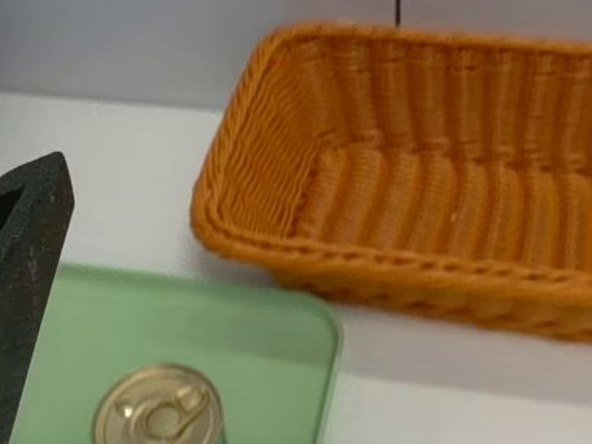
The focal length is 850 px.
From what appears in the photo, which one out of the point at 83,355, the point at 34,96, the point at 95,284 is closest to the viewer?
the point at 83,355

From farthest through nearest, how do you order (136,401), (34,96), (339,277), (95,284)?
1. (34,96)
2. (95,284)
3. (339,277)
4. (136,401)

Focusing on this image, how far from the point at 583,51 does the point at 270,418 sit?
0.941 ft

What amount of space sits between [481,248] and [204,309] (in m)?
0.172

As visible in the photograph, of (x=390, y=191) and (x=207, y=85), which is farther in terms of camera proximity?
(x=207, y=85)

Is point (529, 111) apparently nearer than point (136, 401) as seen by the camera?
No

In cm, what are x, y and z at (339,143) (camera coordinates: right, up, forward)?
(3.1, 5.4, 58.1)

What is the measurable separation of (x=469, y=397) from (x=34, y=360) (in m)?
0.250

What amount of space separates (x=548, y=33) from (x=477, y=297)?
0.185 metres

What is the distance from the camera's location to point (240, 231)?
1.426 ft

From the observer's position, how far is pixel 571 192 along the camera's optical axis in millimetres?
535

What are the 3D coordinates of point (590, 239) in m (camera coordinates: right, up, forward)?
(0.179, -0.011, 0.508)

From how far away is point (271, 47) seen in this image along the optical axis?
537 mm

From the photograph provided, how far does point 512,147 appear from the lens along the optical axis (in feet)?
1.810

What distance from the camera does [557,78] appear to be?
1.706ft

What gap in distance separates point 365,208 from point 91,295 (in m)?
0.181

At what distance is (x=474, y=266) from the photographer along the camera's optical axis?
0.404 m

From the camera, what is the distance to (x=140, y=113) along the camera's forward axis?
2.107 feet

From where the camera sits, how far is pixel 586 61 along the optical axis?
51.0cm

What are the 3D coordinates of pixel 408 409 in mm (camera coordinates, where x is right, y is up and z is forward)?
(61, -101, 456)

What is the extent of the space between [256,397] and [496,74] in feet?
0.819

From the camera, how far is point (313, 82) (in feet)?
1.839

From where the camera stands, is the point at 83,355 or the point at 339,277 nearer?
the point at 339,277
